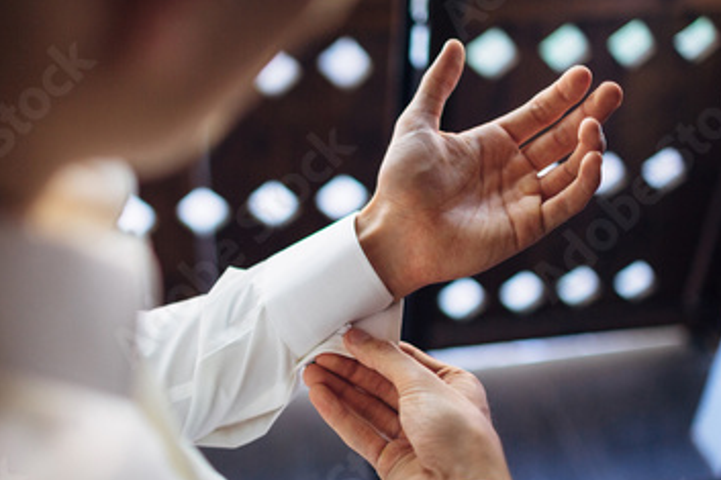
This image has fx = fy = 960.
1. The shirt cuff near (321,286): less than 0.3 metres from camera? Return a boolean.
false
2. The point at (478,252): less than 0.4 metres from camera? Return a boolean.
false
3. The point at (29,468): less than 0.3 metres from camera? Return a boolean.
false
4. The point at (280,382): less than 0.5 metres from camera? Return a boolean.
false
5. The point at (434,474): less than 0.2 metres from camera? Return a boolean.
false
